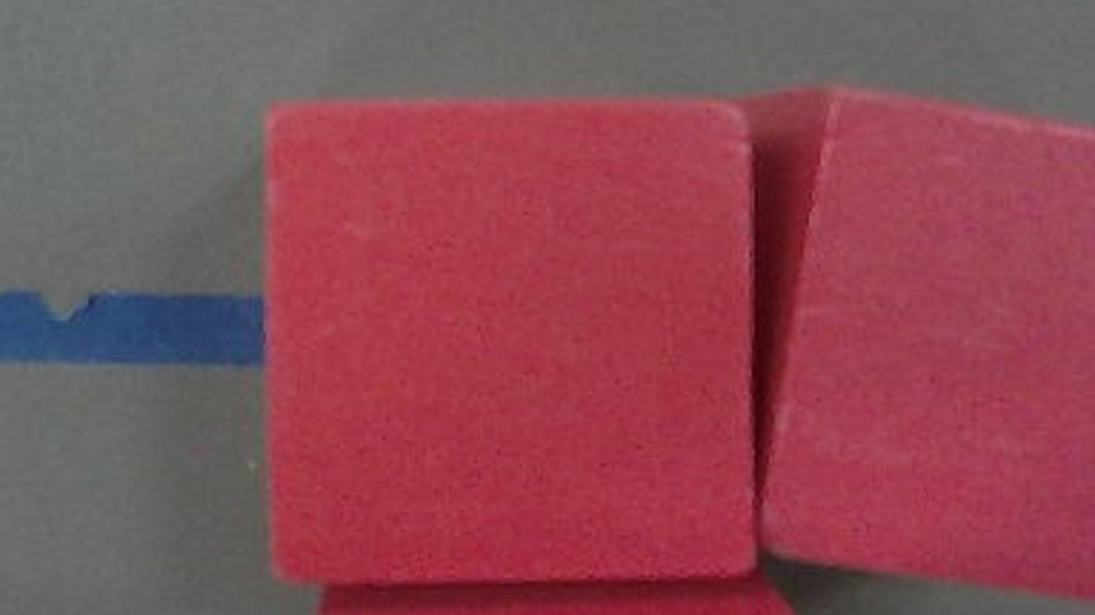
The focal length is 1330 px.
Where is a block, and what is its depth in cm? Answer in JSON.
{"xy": [1016, 307], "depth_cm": 14.4}
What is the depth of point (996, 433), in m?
0.144
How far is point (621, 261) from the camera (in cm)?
14.2
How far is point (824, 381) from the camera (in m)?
0.143
